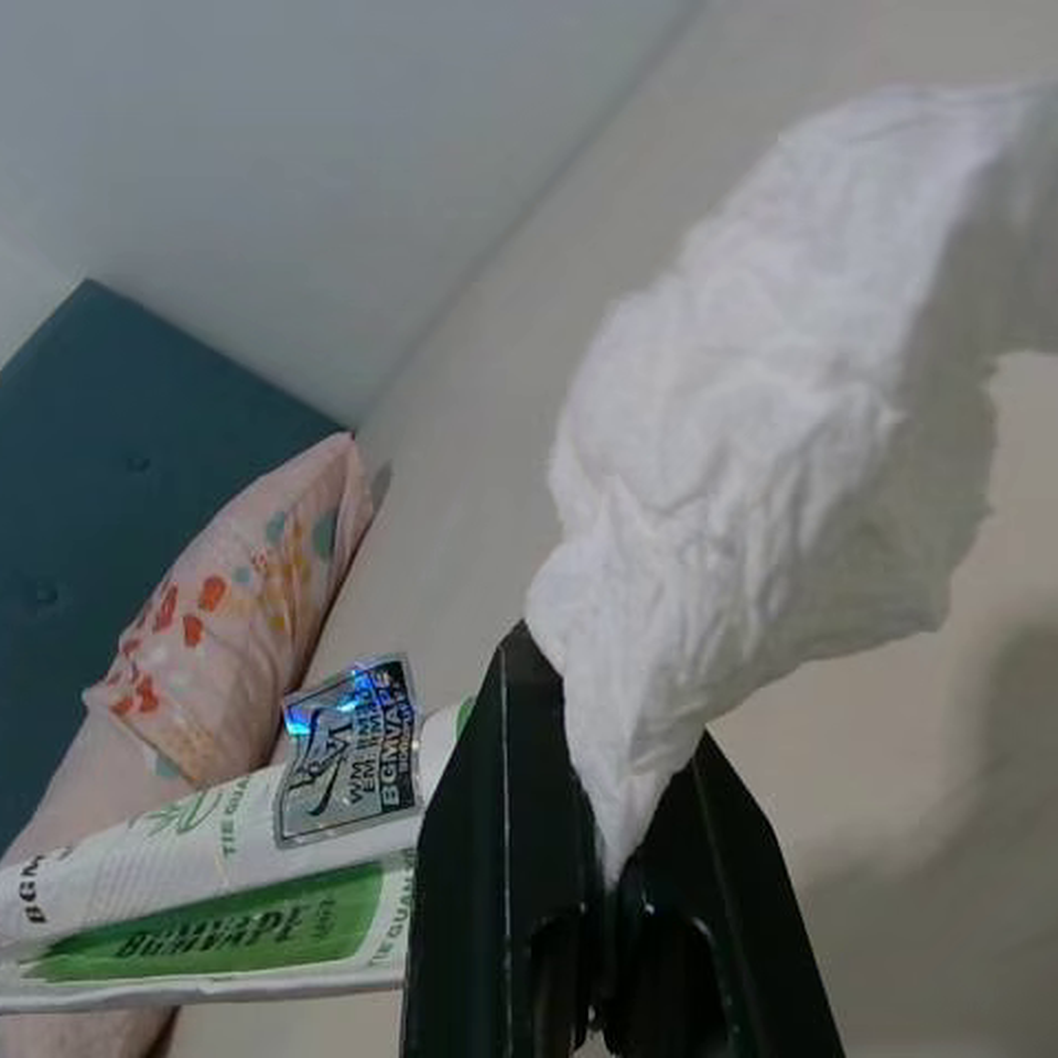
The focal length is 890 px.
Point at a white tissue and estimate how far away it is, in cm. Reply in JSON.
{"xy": [776, 435], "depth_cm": 6.7}
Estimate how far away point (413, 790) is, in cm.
12.1
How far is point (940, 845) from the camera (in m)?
0.149
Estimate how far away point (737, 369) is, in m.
0.072
